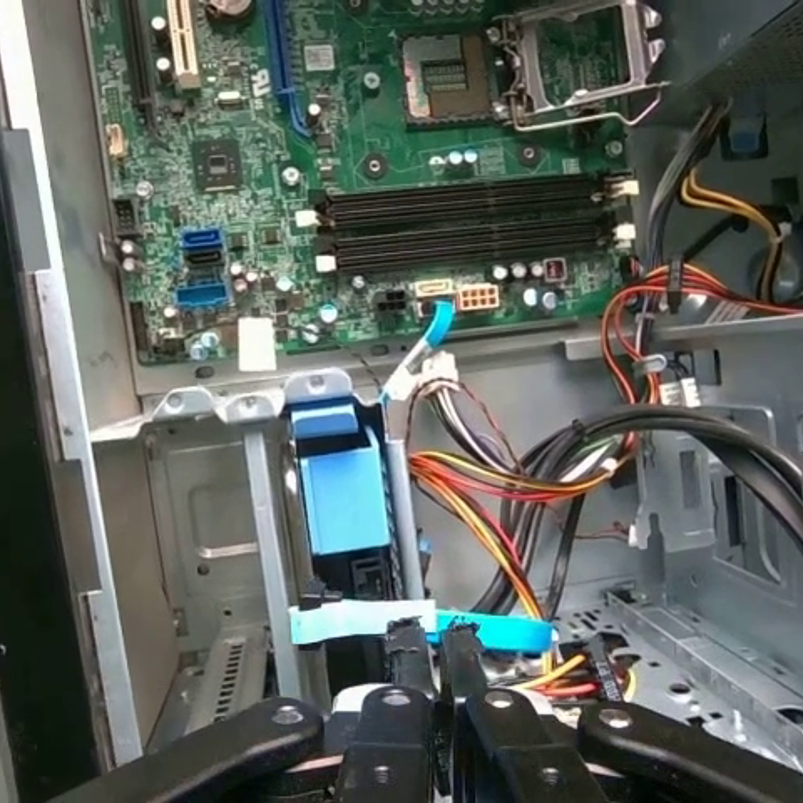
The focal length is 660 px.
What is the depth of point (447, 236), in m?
0.32
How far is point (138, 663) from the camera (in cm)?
25.0
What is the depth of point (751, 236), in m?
0.35
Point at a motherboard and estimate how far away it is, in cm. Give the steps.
Location: (327, 174)
Opposite edges: (111, 184), (631, 184)
Apparent size = 631 − 111 = 520 px
Actual size ≈ 24.2 cm
Distance from the camera = focal length × actual size ÷ apparent size = 660 × 24.2 ÷ 520 = 30.7 cm
